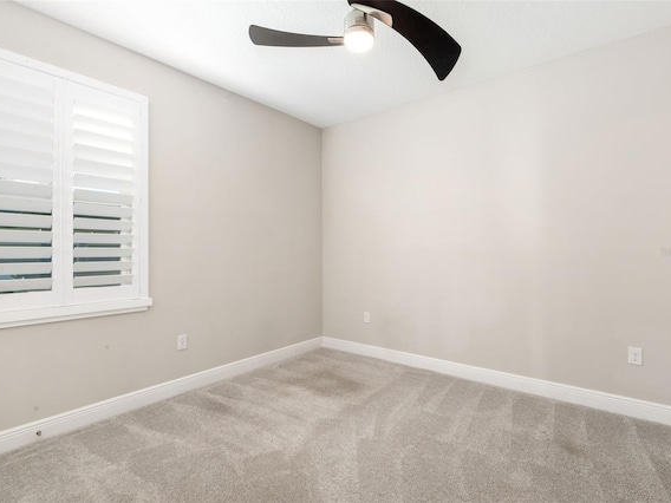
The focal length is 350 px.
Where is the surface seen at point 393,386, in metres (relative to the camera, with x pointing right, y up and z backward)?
(0.48, -1.12, -2.91)

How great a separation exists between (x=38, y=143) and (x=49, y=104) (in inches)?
10.1

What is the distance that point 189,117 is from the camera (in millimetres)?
2804

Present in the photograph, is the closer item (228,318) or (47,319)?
(47,319)

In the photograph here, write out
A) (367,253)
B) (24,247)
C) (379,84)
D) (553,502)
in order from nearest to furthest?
(553,502), (24,247), (379,84), (367,253)

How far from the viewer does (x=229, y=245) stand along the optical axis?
3105 millimetres

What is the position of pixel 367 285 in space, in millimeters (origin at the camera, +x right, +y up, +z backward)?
(344, -360, -3759)

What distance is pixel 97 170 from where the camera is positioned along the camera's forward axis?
2.27 meters

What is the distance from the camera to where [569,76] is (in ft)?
8.63

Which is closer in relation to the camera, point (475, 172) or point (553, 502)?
point (553, 502)

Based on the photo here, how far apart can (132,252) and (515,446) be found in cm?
275

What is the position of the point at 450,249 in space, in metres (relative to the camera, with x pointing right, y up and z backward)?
(1.04, 0.02, -3.20)

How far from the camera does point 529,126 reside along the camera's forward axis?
9.20 ft

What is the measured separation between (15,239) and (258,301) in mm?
1869

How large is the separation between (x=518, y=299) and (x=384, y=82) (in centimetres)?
210

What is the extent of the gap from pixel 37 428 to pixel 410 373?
8.92 ft

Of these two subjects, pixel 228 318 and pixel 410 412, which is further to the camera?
pixel 228 318

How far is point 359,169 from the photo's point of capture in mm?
3809

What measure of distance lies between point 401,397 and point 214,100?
288cm

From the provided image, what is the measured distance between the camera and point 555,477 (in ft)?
5.83

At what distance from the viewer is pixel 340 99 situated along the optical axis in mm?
3290

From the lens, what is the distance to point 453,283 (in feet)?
10.5

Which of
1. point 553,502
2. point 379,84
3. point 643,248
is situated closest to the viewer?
point 553,502
